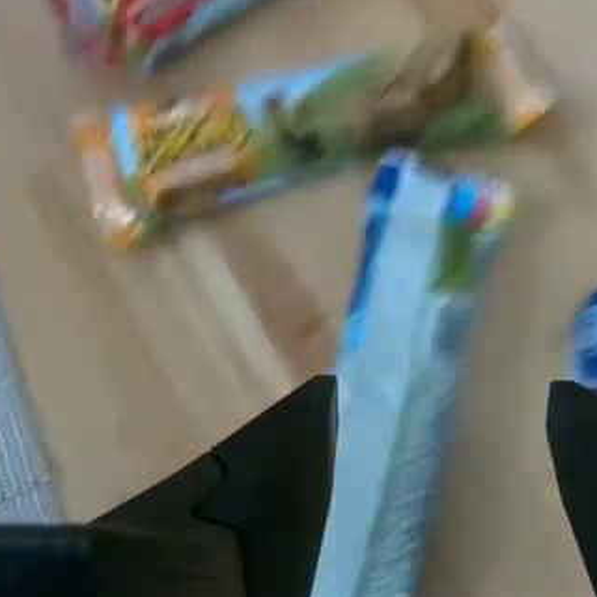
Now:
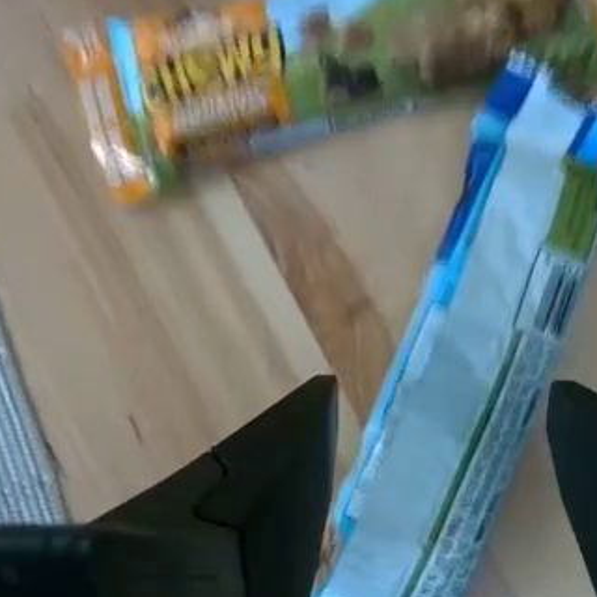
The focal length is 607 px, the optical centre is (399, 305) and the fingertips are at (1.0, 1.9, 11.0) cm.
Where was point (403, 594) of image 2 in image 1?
[356, 593]
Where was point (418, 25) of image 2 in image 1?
[352, 103]
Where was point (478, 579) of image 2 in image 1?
[420, 584]
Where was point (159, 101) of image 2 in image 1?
[149, 165]
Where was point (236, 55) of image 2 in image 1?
[210, 128]
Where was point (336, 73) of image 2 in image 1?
[289, 141]
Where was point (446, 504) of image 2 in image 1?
[381, 509]
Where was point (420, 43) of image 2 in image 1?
[355, 116]
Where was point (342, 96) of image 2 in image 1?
[294, 157]
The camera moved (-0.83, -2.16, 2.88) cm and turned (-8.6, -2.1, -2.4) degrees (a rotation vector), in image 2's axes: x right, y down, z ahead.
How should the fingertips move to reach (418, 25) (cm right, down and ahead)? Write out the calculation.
Match in image 1: (352, 103)
Lens distortion: small
With the camera's turn undone = (352, 103) rotated by (8.6, 2.1, 2.4) degrees = (383, -5)
Shift in x = 383 - 418 = -35 px
Pixels from centre = 383 - 399 = -16 px
Depth = (focal length · move right - pixels from centre · move ahead) / shift = (607 · (-0.83) - (-16) · 2.88) / (-35) = (-503.81 - (-46.08)) / (-35) = -457.73 / (-35) = 13.1 cm
Right of the camera = (x - centre x) · depth / focal length = (418 - 399) · 13.1 / 607 = 0.4 cm
Down from the camera = (y - centre y) · depth / focal length = (25 - 305) · 13.1 / 607 = -6.0 cm
Offset = (right, down, depth) - fingertips = (0.4, -6.0, 13.1) - (1.0, 1.9, 11.0) = (-0.6, -7.9, 2.1) cm
Between the fingers? no
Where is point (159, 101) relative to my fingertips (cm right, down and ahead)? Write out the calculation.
Match in image 1: (149, 165)
Lens distortion: small
With the camera's turn undone = (149, 165) rotated by (8.6, 2.1, 2.4) degrees = (171, 57)
Shift in y = 57 - 101 = -44 px
Pixels from centre = 57 - 305 = -248 px
Depth = (focal length · move down - pixels from centre · move ahead) / shift = (607 · (-2.16) - (-248) · 2.88) / (-44) = (-1311.12 - (-714.24)) / (-44) = -596.88 / (-44) = 13.6 cm
Right of the camera = (x - centre x) · depth / focal length = (159 - 399) · 13.6 / 607 = -5.4 cm
Down from the camera = (y - centre y) · depth / focal length = (101 - 305) · 13.6 / 607 = -4.6 cm
Offset = (right, down, depth) - fingertips = (-5.4, -4.6, 13.6) - (1.0, 1.9, 11.0) = (-6.4, -6.5, 2.6) cm
Between the fingers? no
